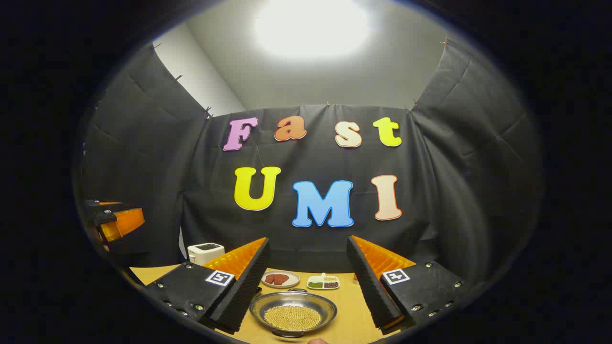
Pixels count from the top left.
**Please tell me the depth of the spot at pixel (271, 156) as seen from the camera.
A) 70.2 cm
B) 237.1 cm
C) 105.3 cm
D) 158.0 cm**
C)

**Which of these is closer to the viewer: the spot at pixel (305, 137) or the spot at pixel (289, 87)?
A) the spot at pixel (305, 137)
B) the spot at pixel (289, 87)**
A)

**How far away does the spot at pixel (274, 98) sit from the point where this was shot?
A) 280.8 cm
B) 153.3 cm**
A)

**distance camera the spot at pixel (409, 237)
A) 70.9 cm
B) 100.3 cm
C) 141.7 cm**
A)

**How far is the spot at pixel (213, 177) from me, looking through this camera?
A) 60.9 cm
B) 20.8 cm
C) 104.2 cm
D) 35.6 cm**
C)

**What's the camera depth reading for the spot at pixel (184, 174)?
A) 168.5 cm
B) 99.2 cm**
B)

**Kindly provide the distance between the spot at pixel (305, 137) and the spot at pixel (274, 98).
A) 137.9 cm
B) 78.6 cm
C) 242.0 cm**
C)

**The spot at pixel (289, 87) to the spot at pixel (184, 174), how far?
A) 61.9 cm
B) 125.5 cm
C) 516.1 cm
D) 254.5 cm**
D)

